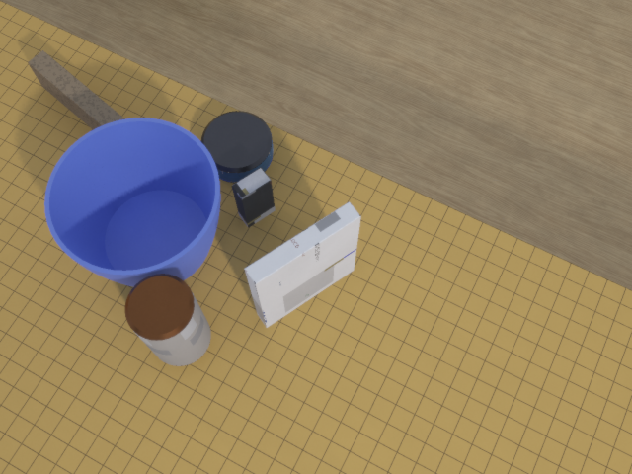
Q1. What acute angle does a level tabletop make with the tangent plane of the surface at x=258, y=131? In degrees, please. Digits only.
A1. 0

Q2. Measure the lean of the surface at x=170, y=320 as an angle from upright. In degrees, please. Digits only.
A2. 90

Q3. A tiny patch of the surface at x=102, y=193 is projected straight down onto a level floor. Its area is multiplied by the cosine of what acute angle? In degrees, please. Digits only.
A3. 76

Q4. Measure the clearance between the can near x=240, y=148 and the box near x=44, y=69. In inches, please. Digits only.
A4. 3

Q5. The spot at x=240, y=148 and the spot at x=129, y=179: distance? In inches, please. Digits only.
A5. 5

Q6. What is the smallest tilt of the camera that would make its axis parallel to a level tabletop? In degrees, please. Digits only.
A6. 67

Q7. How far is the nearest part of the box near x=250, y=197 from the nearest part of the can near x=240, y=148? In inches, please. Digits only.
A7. 1

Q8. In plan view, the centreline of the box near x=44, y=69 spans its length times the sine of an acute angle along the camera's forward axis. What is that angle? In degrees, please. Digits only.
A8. 41

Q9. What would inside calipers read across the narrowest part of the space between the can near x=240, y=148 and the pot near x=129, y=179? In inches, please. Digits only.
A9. 1

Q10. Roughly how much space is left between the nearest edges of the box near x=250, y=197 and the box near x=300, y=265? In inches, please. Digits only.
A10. 4

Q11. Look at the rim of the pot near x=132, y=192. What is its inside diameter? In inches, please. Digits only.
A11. 7

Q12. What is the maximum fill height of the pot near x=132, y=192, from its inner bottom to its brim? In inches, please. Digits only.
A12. 5

